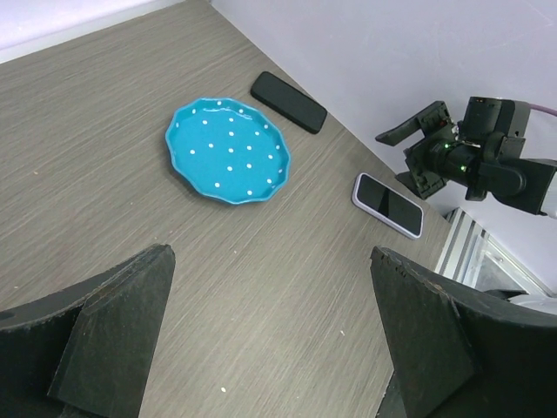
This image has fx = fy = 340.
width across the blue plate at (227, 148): 195 mm
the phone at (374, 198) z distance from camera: 626 mm
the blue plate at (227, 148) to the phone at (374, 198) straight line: 280 mm
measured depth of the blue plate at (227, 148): 541 mm
